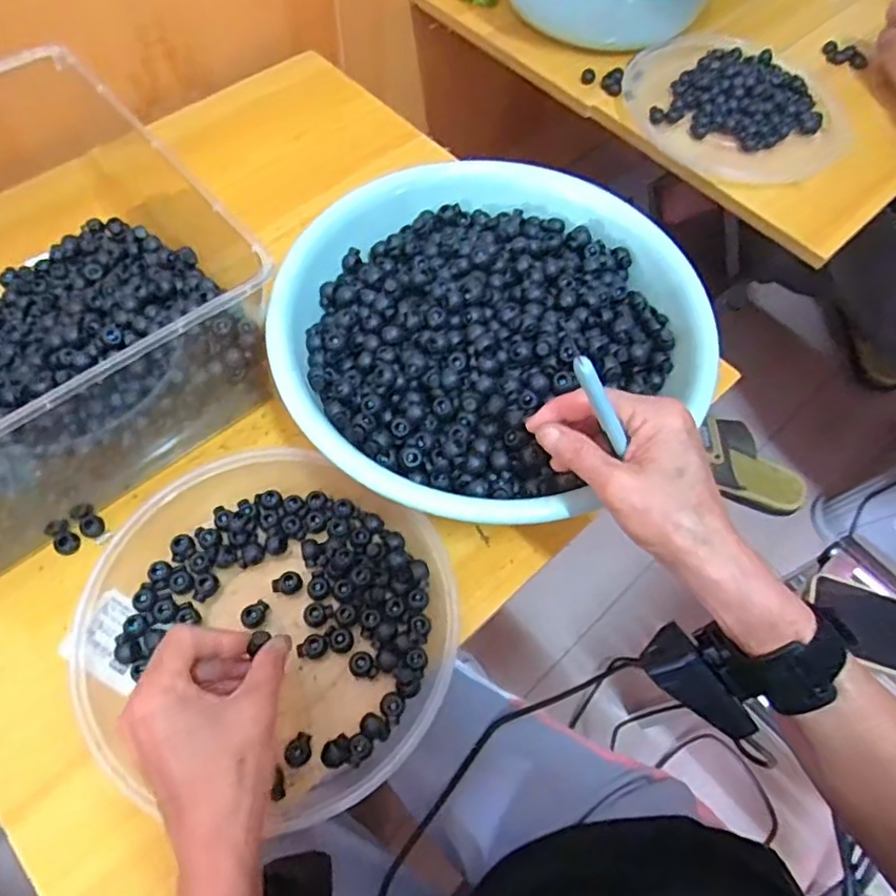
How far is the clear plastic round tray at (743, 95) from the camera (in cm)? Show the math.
Opposite edges: (643, 51), (820, 170)
Actual span ≈ 22.9 cm
Span in pixels = √((820 − 643)² + (170 − 51)²) = 213 px
Focal length ≈ 640 px
Distance = focal length × actual span ÷ span in pixels = 640 × 22.9 ÷ 213 = 68.8 cm
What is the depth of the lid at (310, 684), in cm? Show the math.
Opposite edges: (67, 641), (458, 641)
Actual span ≈ 25.2 cm
Span in pixels = 458 − 67 = 391 px
Distance = focal length × actual span ÷ span in pixels = 640 × 25.2 ÷ 391 = 41.2 cm
